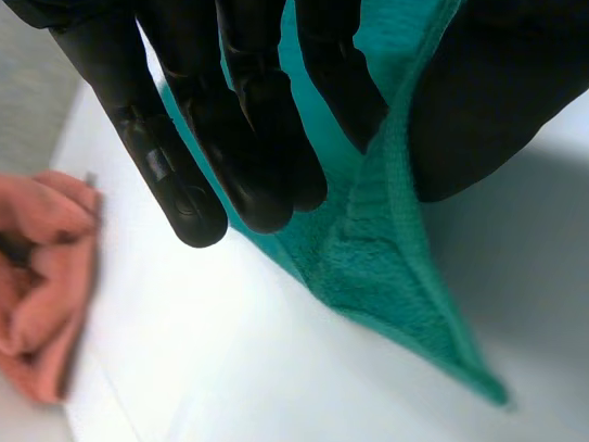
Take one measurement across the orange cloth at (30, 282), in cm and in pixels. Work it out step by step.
Real span ≈ 21.2 cm
Edges: (30, 178), (30, 396)
Span in pixels = 396 - 178 = 218 px
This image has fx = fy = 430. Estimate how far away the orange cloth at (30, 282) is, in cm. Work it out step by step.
Depth = focal length * real span / span in pixels = 430 * 21.2 / 218 = 41.8 cm
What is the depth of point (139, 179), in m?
0.402
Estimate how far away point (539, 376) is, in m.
0.152
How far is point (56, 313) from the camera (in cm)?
39.6
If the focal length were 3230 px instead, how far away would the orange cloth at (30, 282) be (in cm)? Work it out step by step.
Depth = focal length * real span / span in pixels = 3230 * 21.2 / 218 = 314.1 cm
